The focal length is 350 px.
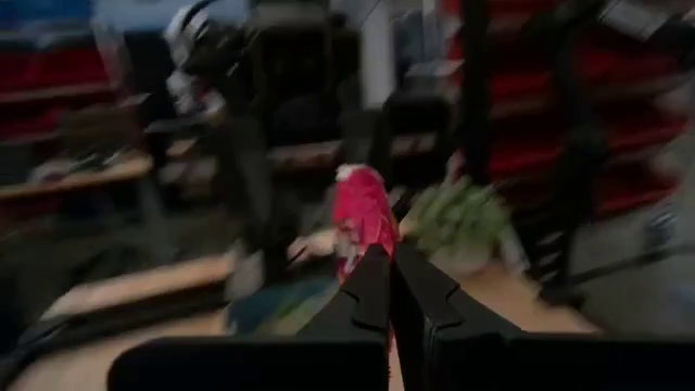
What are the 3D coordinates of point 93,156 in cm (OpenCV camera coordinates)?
(-153.2, -25.0, 208.4)

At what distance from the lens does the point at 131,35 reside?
9.517ft

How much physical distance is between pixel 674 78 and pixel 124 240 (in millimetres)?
3578

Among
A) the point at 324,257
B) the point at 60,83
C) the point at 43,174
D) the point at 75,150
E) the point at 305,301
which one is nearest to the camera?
the point at 305,301

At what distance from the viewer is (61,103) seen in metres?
2.755

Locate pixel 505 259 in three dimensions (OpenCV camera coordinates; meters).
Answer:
(0.256, 0.099, 0.577)

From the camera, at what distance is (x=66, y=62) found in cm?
274.9

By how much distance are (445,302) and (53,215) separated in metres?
3.526

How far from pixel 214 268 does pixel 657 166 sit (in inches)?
91.42

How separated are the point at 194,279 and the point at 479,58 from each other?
1.980 ft

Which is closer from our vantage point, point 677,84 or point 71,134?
point 677,84

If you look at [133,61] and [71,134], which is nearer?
[71,134]

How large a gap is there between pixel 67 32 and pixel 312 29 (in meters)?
3.620

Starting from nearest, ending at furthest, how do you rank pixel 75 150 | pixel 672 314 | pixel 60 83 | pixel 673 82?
1. pixel 672 314
2. pixel 673 82
3. pixel 75 150
4. pixel 60 83

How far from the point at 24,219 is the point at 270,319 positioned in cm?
339.5

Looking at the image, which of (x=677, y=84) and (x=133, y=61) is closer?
(x=677, y=84)

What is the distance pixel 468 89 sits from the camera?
0.550 meters

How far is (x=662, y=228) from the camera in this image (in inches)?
79.84

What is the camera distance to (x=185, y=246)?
253.4 centimetres

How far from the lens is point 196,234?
8.777 feet

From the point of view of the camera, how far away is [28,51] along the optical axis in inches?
106.74

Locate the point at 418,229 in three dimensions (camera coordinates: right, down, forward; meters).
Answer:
(0.107, 0.048, 0.547)

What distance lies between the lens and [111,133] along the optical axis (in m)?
2.585
